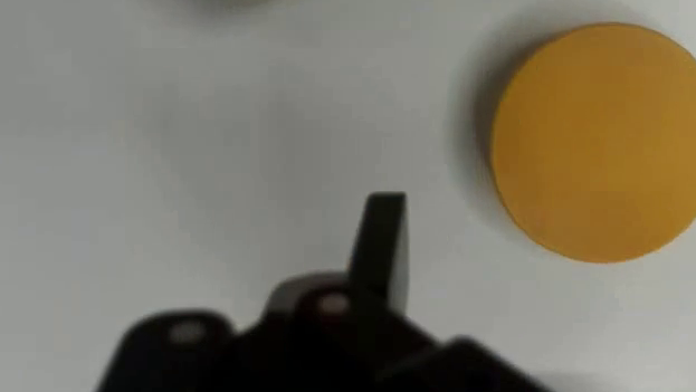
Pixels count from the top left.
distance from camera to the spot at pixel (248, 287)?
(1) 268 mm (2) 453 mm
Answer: (1) 268 mm
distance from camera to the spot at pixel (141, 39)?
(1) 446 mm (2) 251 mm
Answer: (2) 251 mm
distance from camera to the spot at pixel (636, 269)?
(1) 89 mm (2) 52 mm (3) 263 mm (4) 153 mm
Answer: (3) 263 mm
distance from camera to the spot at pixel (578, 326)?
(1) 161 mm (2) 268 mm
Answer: (2) 268 mm
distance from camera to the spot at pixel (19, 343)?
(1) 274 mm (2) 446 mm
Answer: (1) 274 mm
